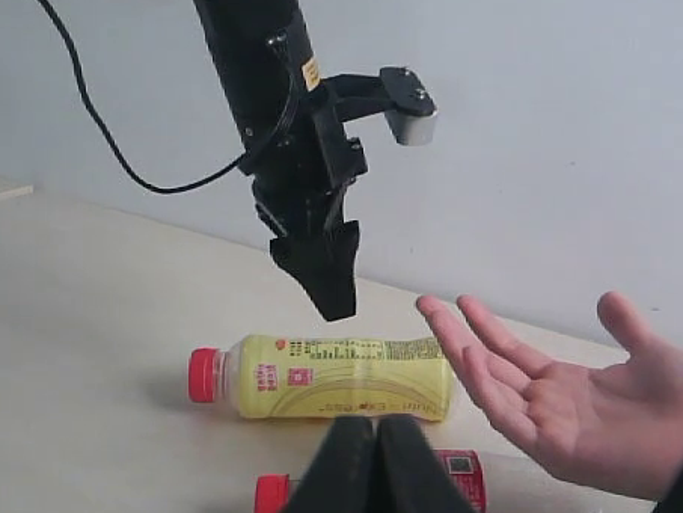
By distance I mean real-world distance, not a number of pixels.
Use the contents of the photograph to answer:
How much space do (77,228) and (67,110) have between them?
0.532 feet

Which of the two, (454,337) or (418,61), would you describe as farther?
(418,61)

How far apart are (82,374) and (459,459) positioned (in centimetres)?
33.6

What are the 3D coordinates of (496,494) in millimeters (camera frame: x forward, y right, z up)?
(490, 103, -158)

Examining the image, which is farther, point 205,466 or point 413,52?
point 413,52

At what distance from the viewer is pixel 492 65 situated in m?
0.666

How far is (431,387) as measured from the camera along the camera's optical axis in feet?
1.743

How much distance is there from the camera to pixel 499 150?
2.262 feet

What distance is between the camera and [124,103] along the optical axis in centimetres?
91.1

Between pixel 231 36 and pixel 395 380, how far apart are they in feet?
0.865

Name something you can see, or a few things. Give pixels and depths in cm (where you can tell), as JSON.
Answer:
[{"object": "pale wall", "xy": [614, 98], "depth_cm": 62.3}, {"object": "clear bottle", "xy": [275, 501]}]

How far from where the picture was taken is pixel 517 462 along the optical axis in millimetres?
522

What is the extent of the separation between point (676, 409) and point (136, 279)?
0.580 m

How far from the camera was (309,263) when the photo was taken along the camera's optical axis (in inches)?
18.05

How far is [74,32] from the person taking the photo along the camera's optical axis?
91.2cm

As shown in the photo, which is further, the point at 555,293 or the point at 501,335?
the point at 555,293

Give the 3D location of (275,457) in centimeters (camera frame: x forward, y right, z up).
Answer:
(52.0, -4.6, -14.0)

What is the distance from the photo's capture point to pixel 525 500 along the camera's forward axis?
0.486 metres
